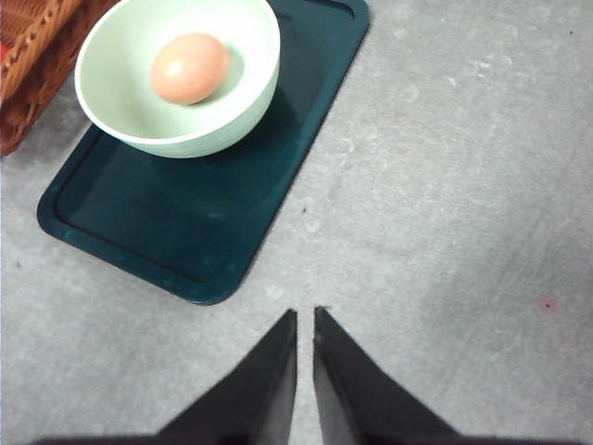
the egg width across	56mm
